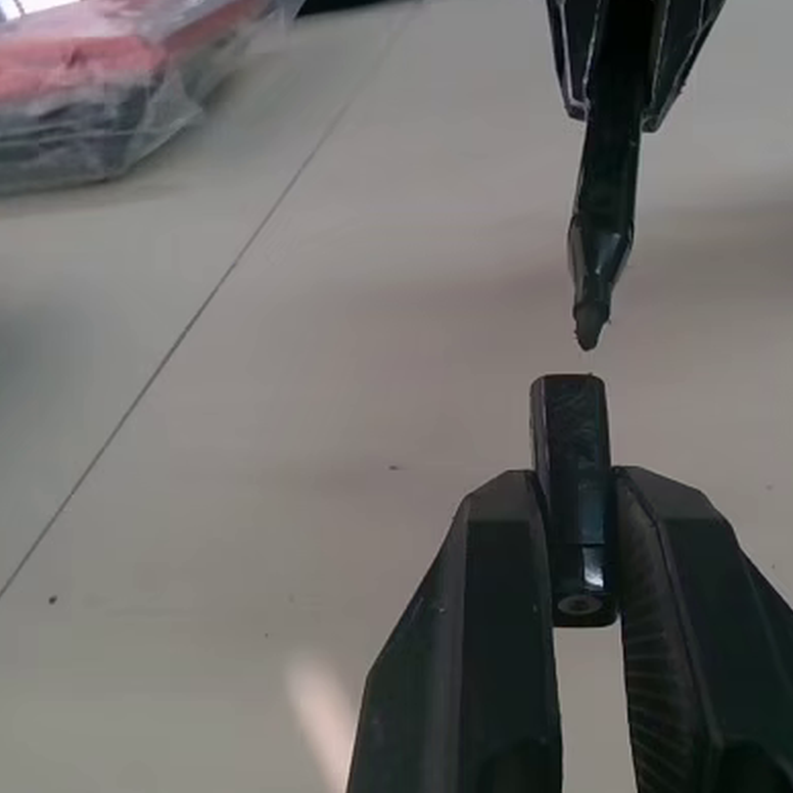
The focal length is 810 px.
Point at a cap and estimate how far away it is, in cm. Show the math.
Position in the image: (571, 489)
Edge pixels: (563, 375), (591, 627)
Span in the image = √((591 - 563)² + (627 - 375)²) = 254 px
Actual span ≈ 3.1 cm
Depth = focal length · actual span / span in the image = 810 · 3.1 / 254 = 9.9 cm
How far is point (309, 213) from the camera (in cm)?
39.8
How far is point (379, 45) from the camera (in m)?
0.577
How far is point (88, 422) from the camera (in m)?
0.308
